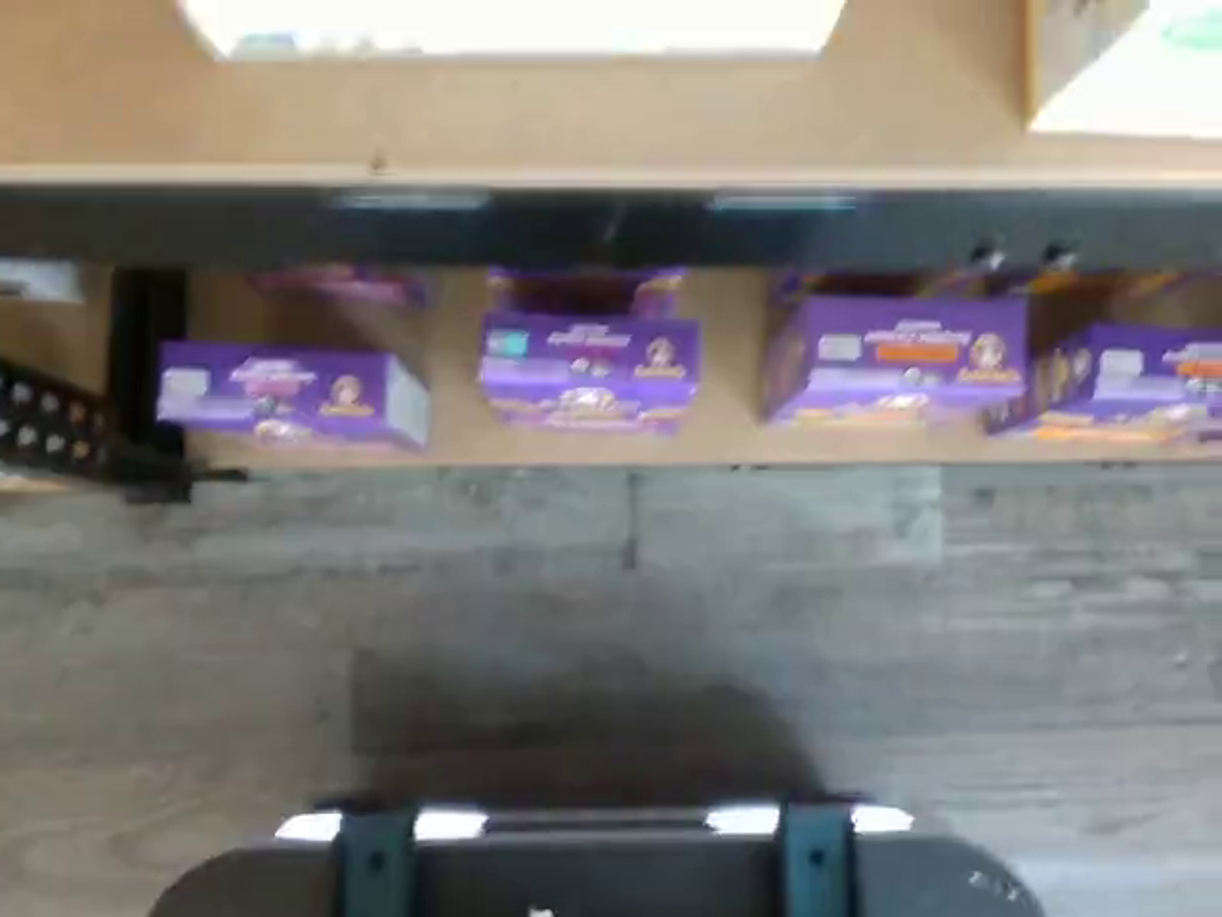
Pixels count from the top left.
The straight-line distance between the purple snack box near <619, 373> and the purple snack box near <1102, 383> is 31.3 cm.
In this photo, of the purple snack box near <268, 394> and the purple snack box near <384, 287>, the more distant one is the purple snack box near <384, 287>.
